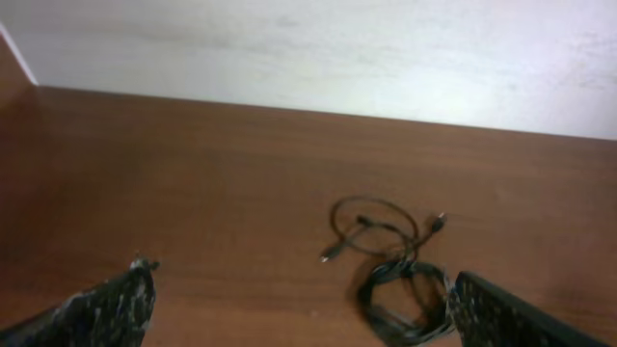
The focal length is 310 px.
Q: Side offset from my fingertips to the small plug at (438,225)? No need to be exact.
A: right 0.19 metres
Q: How far forward, along the gripper's axis, is the small plug at (438,225) from the tips of the jaws? No need to be exact.
A: ~0.31 metres
